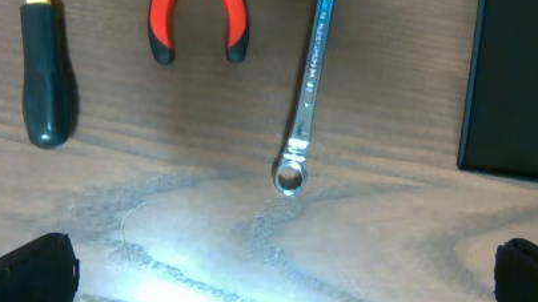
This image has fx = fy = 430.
To bring the screwdriver at (47, 92) within the gripper's grasp, should the gripper travel toward the camera image's left side? Yes.
If the photo were rotated 180 degrees, which side of the screwdriver at (47, 92) would the wrench at (292, 173) be on, left or right? Left.
If the photo is cropped starting at the upper edge, would the screwdriver at (47, 92) be removed before the wrench at (292, 173)? Yes.
